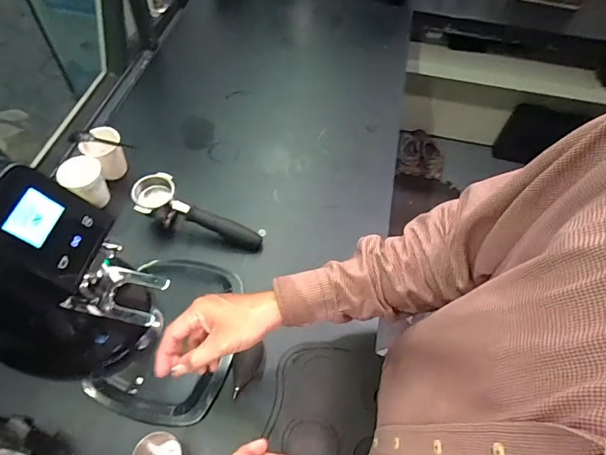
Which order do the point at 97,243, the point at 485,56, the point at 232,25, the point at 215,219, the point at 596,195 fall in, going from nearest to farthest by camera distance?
the point at 596,195
the point at 97,243
the point at 215,219
the point at 232,25
the point at 485,56

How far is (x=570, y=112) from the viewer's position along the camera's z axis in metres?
1.80

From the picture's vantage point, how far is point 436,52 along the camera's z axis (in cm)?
143.3

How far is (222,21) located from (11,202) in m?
0.99

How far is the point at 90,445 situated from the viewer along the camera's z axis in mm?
550

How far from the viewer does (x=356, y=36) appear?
1.32m

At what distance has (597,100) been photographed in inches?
56.82

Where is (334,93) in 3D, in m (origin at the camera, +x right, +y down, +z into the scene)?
(0.116, -0.503, 1.572)

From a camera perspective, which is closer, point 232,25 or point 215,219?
point 215,219

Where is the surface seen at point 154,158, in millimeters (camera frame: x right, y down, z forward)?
(-274, -126, 762)

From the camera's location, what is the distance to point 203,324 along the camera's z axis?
1.517 feet

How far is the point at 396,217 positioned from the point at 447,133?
0.58m

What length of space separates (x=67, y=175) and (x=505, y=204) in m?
0.66

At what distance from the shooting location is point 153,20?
104.4 centimetres

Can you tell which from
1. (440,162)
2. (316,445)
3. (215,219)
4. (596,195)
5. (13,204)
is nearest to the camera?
(596,195)

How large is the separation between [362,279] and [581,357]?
0.25 meters

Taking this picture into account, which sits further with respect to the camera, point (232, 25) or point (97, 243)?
point (232, 25)

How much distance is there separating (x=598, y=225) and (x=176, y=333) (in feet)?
1.31

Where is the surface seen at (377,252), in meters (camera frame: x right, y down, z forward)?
(0.085, 0.028, 0.483)

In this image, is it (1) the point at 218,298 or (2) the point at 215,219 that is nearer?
(1) the point at 218,298

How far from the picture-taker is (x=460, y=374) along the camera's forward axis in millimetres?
347

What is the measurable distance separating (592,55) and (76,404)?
1565mm

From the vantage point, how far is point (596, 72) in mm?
1347
